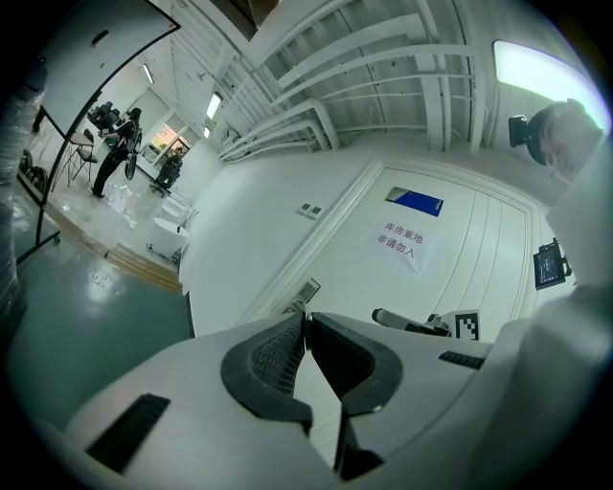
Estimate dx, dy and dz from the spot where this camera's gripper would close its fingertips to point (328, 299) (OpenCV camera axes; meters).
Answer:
(0.096, 0.203, 0.523)

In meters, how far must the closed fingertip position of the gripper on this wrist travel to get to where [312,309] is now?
0.591

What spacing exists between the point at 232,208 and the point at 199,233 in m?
0.933

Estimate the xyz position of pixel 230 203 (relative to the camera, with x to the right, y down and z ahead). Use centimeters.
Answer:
(-113.0, -60.1, 200.8)

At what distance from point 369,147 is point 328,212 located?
2.490 ft

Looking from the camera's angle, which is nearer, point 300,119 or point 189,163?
point 300,119

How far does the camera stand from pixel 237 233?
4.522 ft

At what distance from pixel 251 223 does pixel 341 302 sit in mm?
1092

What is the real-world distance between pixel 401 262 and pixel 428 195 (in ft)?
1.362

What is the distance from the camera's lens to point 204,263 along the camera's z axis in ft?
4.839

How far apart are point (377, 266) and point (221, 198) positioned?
9.196 feet

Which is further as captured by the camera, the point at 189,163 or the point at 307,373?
the point at 189,163

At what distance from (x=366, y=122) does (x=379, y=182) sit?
0.844 meters

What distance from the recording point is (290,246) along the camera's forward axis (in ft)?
2.986

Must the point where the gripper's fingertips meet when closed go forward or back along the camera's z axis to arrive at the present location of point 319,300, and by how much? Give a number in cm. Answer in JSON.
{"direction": "forward", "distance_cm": 54.1}

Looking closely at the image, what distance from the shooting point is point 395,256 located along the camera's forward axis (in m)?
0.570

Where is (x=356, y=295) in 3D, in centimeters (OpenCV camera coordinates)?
(21.9, 22.3, 57.8)

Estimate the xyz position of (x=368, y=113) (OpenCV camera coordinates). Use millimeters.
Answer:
(581, -1200, 1008)

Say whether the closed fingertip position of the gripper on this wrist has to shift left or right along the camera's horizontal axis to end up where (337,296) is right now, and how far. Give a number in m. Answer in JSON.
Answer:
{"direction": "right", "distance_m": 0.137}

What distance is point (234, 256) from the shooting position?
47.32 inches

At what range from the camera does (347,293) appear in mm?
602

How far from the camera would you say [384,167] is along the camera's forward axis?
0.856 metres

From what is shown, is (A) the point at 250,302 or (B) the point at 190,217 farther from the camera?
(B) the point at 190,217

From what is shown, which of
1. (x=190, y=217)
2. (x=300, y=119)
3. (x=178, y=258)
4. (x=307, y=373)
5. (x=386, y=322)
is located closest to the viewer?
(x=386, y=322)

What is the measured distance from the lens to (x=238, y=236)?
1.330 metres

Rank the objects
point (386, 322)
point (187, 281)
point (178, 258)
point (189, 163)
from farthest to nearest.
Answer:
point (189, 163) > point (178, 258) > point (187, 281) > point (386, 322)

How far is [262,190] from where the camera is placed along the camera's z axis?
5.209 feet
